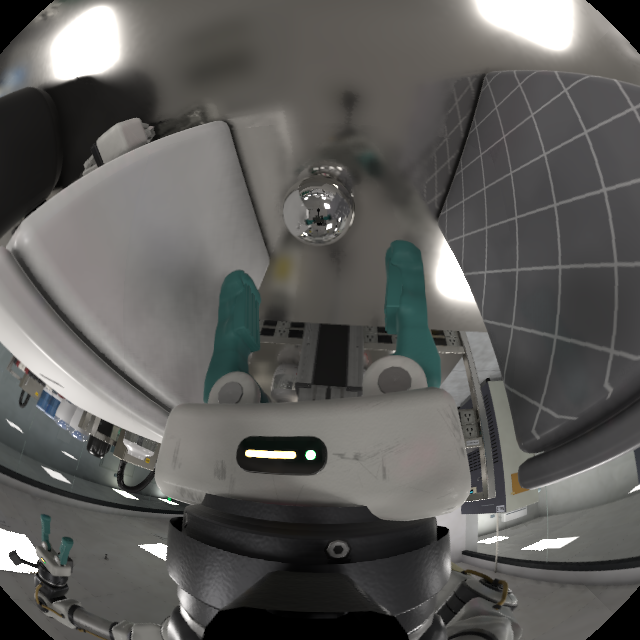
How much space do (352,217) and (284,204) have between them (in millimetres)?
45

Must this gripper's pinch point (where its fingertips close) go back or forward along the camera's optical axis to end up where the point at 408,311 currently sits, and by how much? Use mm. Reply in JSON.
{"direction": "back", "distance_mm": 39}

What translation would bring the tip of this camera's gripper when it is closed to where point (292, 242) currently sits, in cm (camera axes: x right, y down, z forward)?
(-2.3, -4.4, 9.0)

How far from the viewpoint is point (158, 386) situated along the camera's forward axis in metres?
0.088

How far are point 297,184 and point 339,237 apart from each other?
0.146ft

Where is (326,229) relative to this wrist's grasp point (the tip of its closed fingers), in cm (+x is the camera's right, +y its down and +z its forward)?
(0.5, -3.2, 2.5)

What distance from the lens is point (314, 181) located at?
138mm

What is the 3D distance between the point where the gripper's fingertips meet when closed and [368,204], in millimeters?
94

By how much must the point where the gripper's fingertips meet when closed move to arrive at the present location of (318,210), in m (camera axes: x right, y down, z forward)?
(0.000, -0.041, 0.017)

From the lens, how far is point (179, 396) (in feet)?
0.329

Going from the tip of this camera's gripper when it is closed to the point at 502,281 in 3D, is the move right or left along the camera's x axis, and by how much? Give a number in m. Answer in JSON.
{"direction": "right", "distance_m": 0.085}

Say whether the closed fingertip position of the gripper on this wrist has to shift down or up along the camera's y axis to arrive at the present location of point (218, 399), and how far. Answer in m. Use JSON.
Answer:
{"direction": "down", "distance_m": 0.049}

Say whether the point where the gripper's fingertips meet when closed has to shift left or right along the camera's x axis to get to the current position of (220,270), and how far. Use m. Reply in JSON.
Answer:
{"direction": "left", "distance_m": 0.059}

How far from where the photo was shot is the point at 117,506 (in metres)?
2.457

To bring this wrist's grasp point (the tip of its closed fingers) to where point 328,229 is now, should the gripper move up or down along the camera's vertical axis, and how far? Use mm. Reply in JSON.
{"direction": "up", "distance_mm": 32}

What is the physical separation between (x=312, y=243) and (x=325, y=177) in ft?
0.147

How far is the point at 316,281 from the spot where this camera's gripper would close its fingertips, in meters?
0.122

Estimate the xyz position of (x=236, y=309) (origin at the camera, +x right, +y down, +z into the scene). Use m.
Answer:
(-0.036, -0.004, 0.103)

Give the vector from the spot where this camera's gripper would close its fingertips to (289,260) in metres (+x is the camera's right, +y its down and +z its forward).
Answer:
(-0.027, -0.031, 0.105)

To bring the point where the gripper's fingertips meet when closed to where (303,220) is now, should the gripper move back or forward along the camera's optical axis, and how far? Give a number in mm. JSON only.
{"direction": "forward", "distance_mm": 22}
